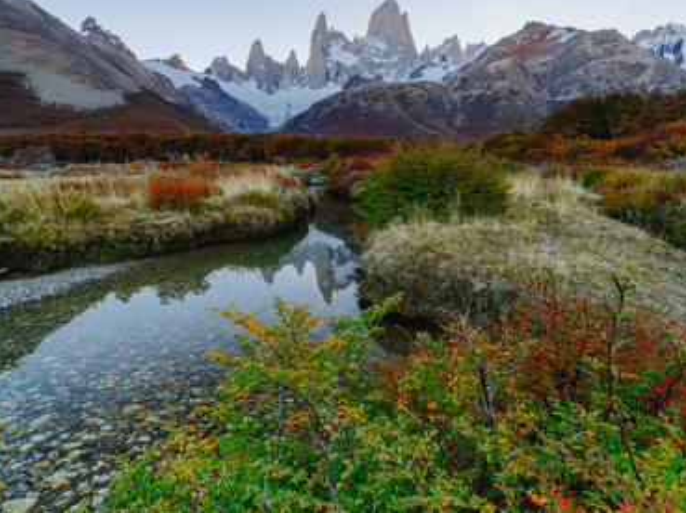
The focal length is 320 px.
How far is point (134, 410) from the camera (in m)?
3.47
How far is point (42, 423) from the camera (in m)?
3.21
